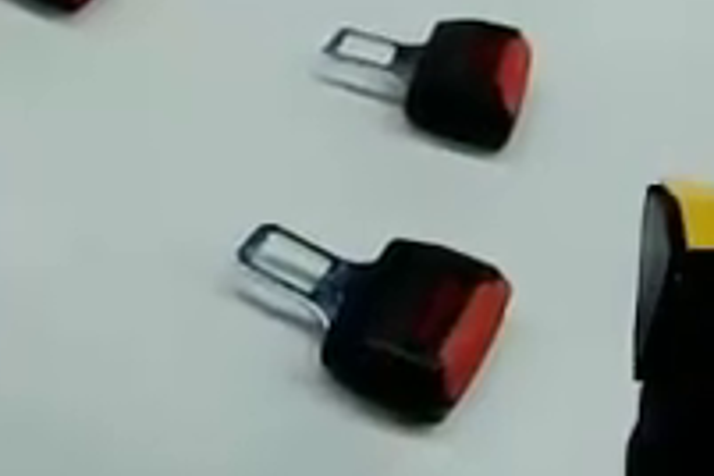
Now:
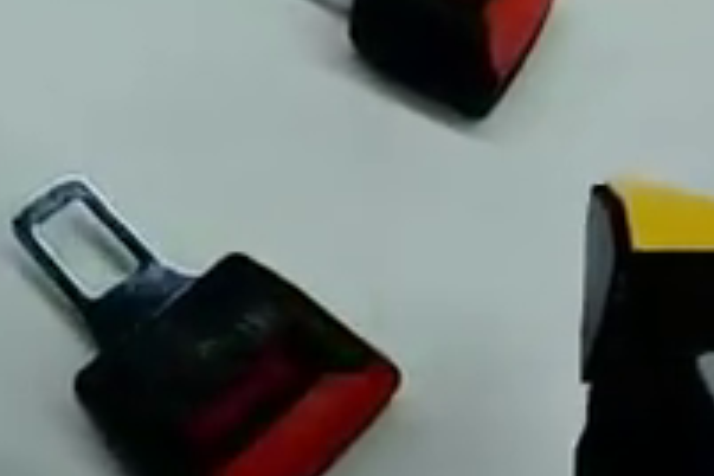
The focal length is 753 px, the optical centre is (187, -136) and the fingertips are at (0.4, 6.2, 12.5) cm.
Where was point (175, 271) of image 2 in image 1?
[356, 262]
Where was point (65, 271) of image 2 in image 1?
[285, 278]
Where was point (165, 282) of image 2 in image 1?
[352, 270]
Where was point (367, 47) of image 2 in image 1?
[419, 117]
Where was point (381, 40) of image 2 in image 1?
[429, 111]
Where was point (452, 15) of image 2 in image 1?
[474, 89]
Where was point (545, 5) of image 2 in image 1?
[525, 75]
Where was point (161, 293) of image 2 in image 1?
[353, 277]
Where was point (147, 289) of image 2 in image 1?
[342, 277]
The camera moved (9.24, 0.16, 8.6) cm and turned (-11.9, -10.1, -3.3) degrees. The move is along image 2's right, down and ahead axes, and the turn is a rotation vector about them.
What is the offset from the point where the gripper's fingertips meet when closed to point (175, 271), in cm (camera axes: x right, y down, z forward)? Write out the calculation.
In image 1: (356, 262)
Lens distortion: too large to triangulate
Depth ≈ 15.5 cm
Right of the camera ≈ -0.3 cm
Down from the camera ≈ 9.4 cm
From the fingertips = (right, down, depth) - fingertips = (-0.3, 9.4, 15.5) - (0.4, 6.2, 12.5) = (-0.7, 3.2, 3.0) cm
Between the fingers? no
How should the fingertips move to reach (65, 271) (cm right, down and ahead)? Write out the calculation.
In image 1: (285, 278)
Lens distortion: noticeable, but triangulation still works here
Without the rotation = (285, 278) rotated by (11.9, 10.1, 3.3) degrees = (391, 111)
Disparity in x = 391 - 65 = 326 px
Pixels from centre = 391 - 187 = 204 px
Depth = (focal length · move right - pixels from centre · move ahead) / disparity = (753 · 9.24 - 204 · 8.6) / 326 = (6957.72 - 1754.4) / 326 = 5203.32 / 326 = 16.0 cm
Right of the camera ≈ -2.9 cm
Down from the camera ≈ 9.8 cm
From the fingertips = (right, down, depth) - fingertips = (-2.9, 9.8, 16.0) - (0.4, 6.2, 12.5) = (-3.3, 3.6, 3.5) cm
Between the fingers? no
